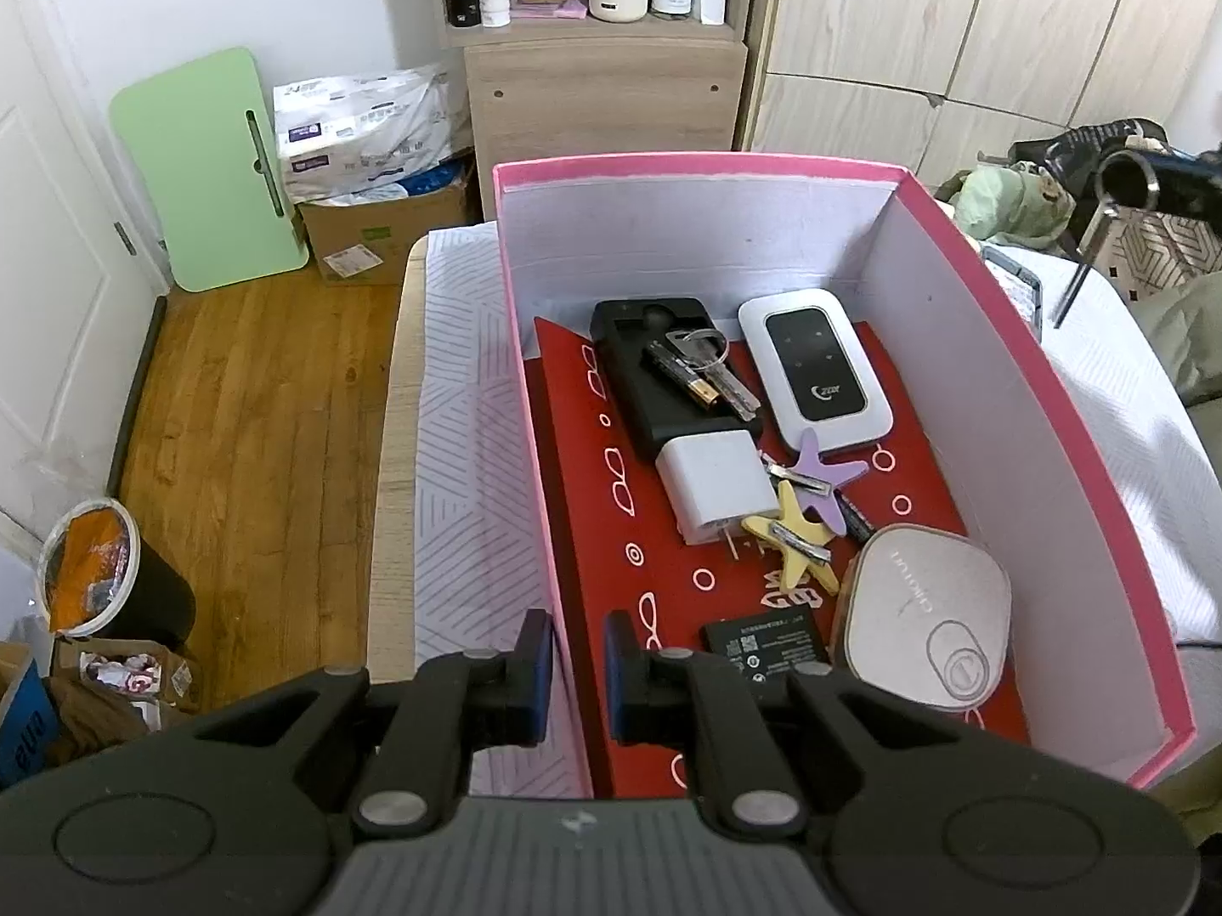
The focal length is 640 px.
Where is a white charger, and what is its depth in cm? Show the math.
Pixel: (717, 485)
Opposite edges: (698, 434), (736, 535)
Size in pixels = sqrt((736 - 698)^2 + (535 - 434)^2) = 108 px
Physical size: about 4.6 cm
Depth = focal length * physical size / size in pixels = 640 * 4.6 / 108 = 27.3 cm
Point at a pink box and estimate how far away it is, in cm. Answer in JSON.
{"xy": [1026, 377], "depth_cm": 21.3}
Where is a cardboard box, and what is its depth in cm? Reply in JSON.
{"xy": [384, 207], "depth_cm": 116.5}
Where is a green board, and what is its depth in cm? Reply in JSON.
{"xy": [210, 169], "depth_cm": 113.2}
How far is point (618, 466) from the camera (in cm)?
27.5
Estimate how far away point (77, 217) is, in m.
0.965
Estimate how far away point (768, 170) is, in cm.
26.2
